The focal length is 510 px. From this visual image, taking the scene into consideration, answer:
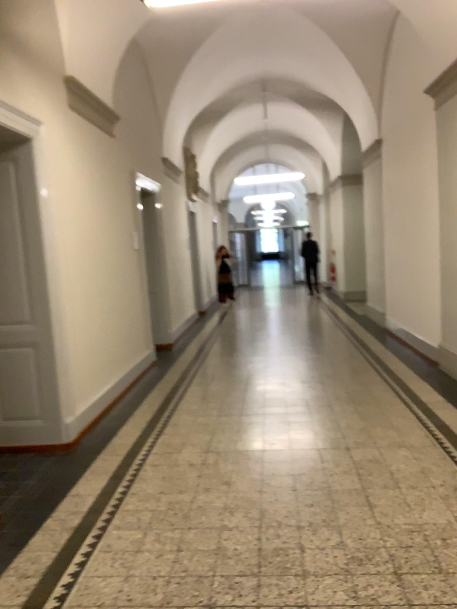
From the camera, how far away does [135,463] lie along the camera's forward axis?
11.6ft

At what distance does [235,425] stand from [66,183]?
2.48 meters

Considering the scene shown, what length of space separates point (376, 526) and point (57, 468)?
2.18m

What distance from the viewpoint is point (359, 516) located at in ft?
8.87

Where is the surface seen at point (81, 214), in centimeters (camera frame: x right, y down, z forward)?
(-133, -79, 458)

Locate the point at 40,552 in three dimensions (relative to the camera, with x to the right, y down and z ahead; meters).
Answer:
(-0.94, 1.25, 2.56)

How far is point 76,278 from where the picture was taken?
175 inches

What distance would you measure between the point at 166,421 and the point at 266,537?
1.97 metres

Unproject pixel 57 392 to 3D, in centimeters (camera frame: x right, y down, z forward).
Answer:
(-133, 69, 394)

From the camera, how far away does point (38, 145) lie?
3.74 meters

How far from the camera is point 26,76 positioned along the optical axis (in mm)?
3684

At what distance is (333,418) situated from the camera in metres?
4.20

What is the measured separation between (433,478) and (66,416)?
8.82 ft

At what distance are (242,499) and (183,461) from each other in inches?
27.7

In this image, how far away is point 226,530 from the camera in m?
2.63

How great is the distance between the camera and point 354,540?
2492mm

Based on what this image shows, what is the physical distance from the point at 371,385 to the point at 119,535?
3070 mm

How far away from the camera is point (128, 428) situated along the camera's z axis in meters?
4.25
